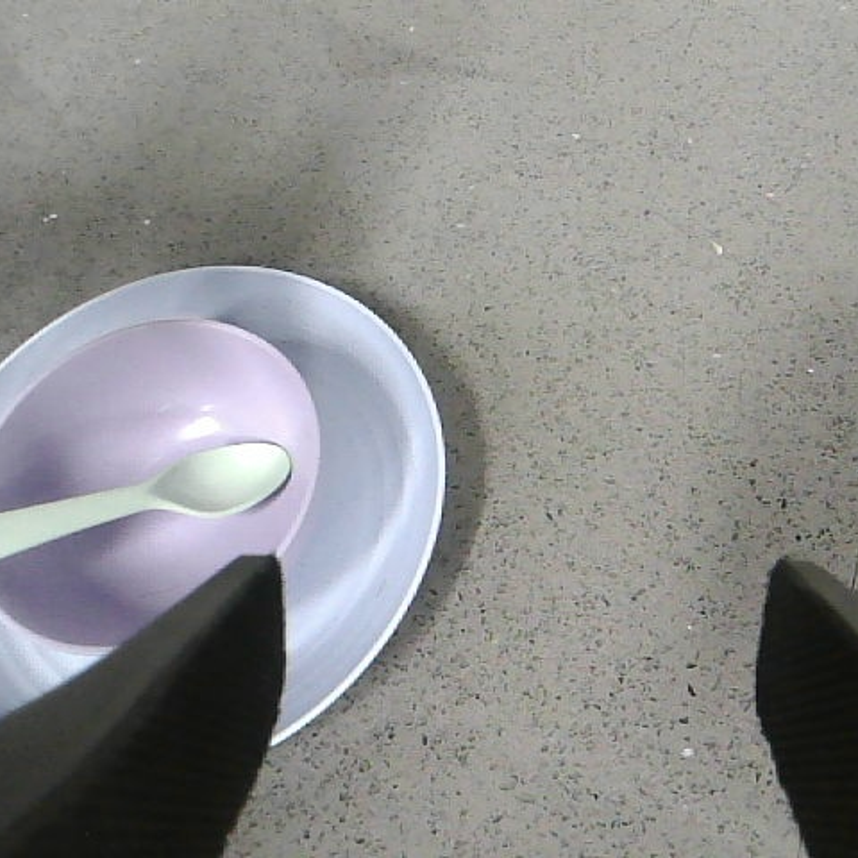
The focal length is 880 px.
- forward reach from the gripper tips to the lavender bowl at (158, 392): 10.3 in
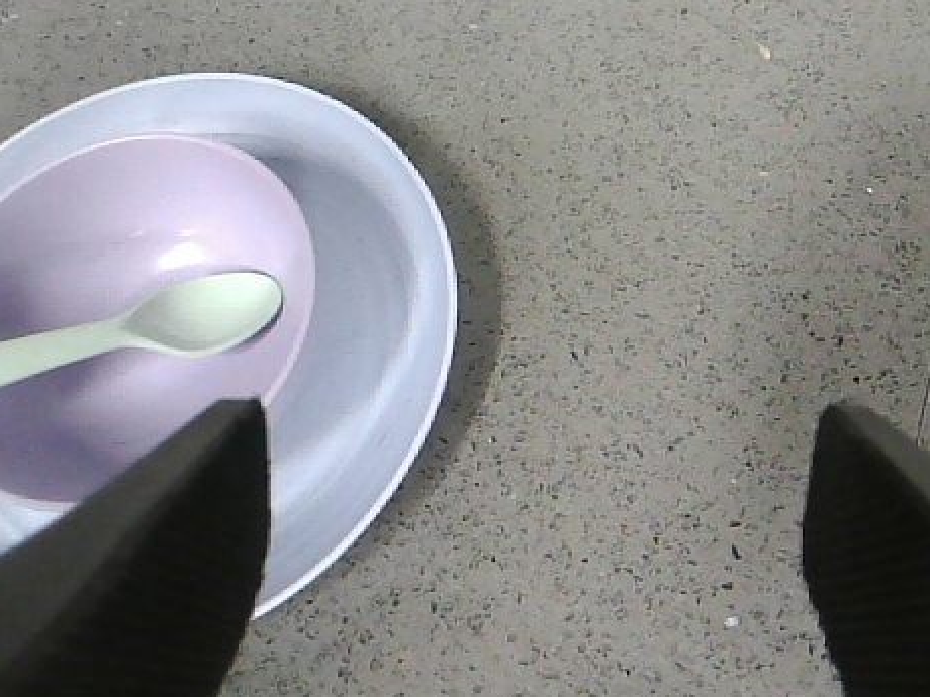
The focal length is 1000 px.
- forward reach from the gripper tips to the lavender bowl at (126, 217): 10.3 in
